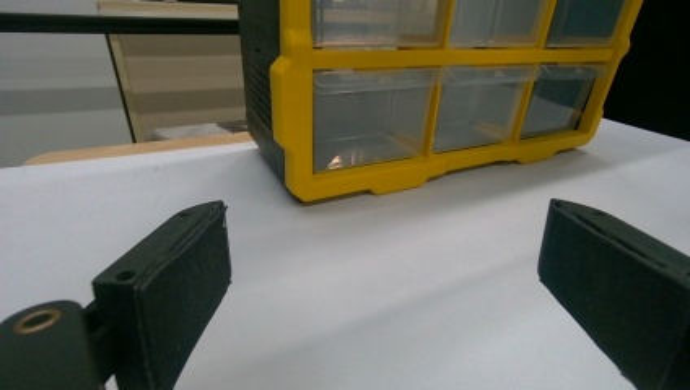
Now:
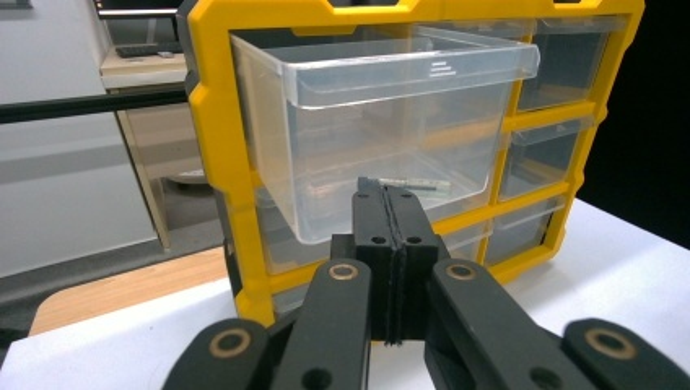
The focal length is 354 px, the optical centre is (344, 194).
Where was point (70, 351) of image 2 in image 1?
[65, 178]
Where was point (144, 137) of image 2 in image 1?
[139, 83]
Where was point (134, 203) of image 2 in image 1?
hidden
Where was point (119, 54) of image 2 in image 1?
out of view
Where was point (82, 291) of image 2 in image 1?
[76, 152]
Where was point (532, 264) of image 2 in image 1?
[567, 144]
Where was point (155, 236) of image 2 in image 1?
hidden
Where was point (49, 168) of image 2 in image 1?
[36, 104]
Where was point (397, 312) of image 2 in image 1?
moved
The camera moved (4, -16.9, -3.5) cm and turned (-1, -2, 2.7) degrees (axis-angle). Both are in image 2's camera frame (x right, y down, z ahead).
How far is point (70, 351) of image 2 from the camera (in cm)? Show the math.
Match in image 1: (65, 178)
Lens distortion: small
Corrected for the turn = (65, 178) rotated by (1, 2, -2.7) degrees = (84, 185)
Shift in y = 185 - 351 = -166 px
Pixels from centre = 185 - 194 = -9 px
Depth = (focal length * move down - pixels from centre * move ahead) / shift = (354 * (-16.9) - (-9) * (-3.5)) / (-166) = (-5982.6 - 31.5) / (-166) = -6014.1 / (-166) = 36.2 cm
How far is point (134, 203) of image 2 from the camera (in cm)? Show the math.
Match in image 1: hidden, so can't triangulate
Depth ~ 132.8 cm
